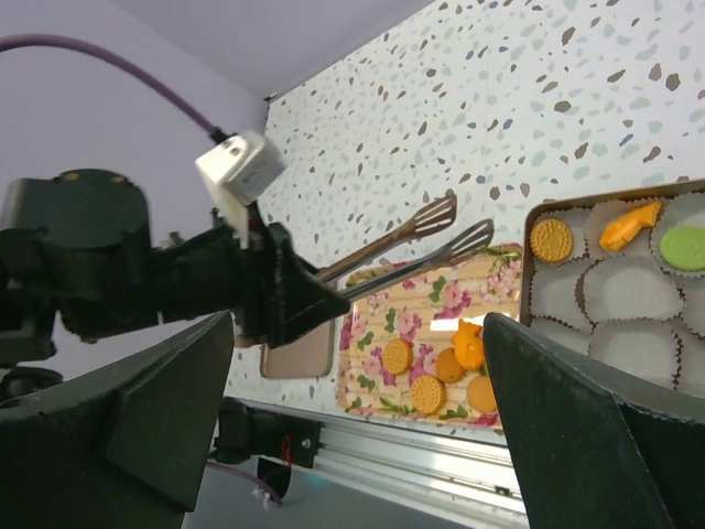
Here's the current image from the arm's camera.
Q: Distance of the white paper cup at (x=617, y=292) relative to the spot at (x=87, y=135), in cm? Roughly is fine.
A: 92 centimeters
Q: Distance of the spot at (x=636, y=481) relative to the spot at (x=307, y=76), in cm? Roughly is fine.
A: 106 centimeters
Q: Distance of the spot at (x=542, y=310) relative to the spot at (x=426, y=446), in cm? Roughly is fine.
A: 22 centimeters
